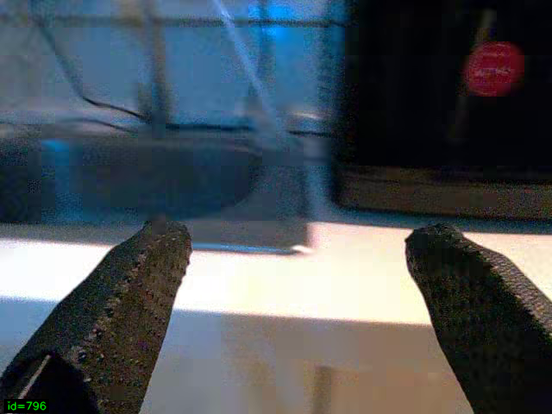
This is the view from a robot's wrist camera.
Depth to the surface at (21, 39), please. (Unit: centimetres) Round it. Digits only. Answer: 65
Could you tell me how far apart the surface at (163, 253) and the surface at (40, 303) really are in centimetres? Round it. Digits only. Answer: 18
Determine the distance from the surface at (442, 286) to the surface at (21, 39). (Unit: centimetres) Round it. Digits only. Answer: 83
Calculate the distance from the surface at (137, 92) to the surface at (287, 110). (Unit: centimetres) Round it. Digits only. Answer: 30
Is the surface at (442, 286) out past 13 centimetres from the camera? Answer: No
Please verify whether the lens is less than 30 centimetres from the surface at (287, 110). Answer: No
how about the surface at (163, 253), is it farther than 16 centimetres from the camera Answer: No
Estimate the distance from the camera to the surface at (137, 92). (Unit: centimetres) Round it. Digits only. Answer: 68
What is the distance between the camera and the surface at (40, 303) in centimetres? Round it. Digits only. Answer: 21
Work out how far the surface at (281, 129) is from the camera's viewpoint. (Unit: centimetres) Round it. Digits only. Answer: 57
